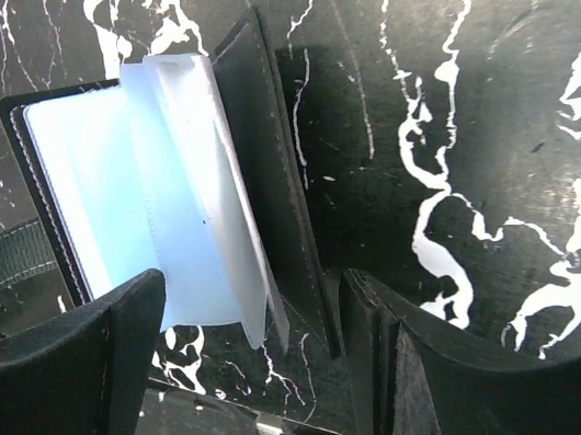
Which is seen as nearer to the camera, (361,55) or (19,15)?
(361,55)

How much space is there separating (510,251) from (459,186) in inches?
1.22

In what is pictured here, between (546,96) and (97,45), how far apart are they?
18.3cm

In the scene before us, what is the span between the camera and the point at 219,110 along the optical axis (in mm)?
142

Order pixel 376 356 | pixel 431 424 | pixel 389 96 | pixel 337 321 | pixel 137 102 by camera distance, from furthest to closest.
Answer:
pixel 337 321
pixel 389 96
pixel 137 102
pixel 376 356
pixel 431 424

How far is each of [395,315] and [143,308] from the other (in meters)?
0.069

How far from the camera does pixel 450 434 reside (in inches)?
2.68

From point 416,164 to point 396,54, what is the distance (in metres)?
0.040

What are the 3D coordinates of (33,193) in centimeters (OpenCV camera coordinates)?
(-9.0, -0.8, 14.7)

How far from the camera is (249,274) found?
0.147 m

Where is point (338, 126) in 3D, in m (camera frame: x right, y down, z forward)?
(0.018, -0.035, 0.169)

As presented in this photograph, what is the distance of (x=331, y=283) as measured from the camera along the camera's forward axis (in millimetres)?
192

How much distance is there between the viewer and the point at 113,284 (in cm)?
15.8

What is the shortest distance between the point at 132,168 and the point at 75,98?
30mm

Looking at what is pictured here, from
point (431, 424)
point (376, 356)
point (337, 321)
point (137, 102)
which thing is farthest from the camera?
point (337, 321)

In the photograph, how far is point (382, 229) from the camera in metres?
0.177

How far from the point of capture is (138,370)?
0.376ft

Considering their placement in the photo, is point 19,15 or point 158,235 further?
point 19,15

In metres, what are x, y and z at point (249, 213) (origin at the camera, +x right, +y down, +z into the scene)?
(-0.014, -0.001, 0.146)

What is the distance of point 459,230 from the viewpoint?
0.546ft

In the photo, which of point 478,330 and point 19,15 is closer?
point 478,330

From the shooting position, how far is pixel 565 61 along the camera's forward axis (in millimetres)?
139

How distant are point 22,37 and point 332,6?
155mm
